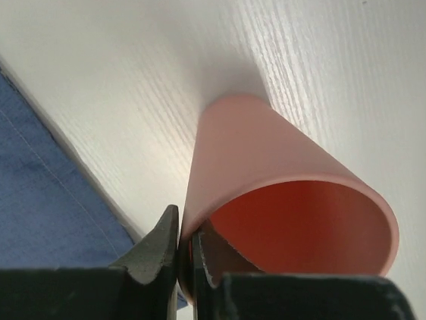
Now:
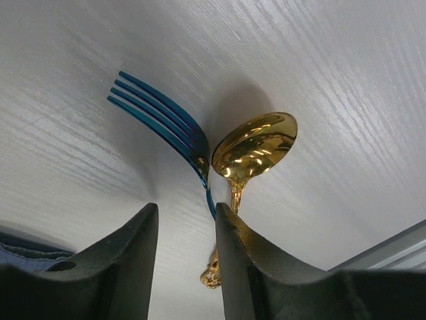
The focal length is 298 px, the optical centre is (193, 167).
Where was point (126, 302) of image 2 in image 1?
on the gripper
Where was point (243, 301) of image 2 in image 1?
on the gripper
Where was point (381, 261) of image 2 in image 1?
out of view
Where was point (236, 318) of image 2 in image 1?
on the gripper
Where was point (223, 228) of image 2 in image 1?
on the gripper
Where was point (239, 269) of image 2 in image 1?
on the gripper
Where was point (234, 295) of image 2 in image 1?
on the gripper
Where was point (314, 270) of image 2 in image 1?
on the gripper
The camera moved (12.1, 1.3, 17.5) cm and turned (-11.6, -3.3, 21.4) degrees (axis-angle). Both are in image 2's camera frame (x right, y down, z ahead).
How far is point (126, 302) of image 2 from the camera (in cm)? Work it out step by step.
Same point in image 1: it moves with the camera, so can't triangulate
Estimated depth: about 7.4 cm
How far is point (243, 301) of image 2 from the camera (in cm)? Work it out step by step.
Same point in image 1: it moves with the camera, so can't triangulate
Estimated depth: about 7.4 cm
